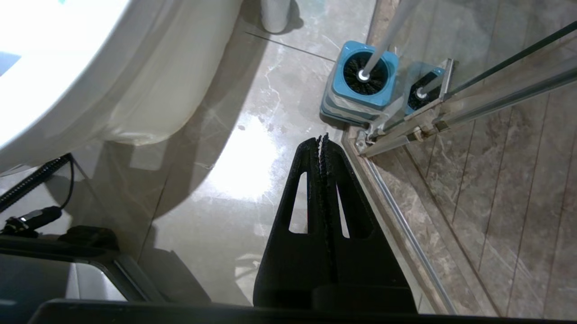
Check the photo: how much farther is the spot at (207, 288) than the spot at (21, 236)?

Something like 0.145 m.

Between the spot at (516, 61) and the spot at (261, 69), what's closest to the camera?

The spot at (516, 61) is closer.

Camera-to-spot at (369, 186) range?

0.598 m, roughly.

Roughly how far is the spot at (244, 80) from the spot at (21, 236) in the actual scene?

About 0.485 m.

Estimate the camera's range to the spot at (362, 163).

Close to 0.609 m.

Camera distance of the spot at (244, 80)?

Looks like 0.655 m.

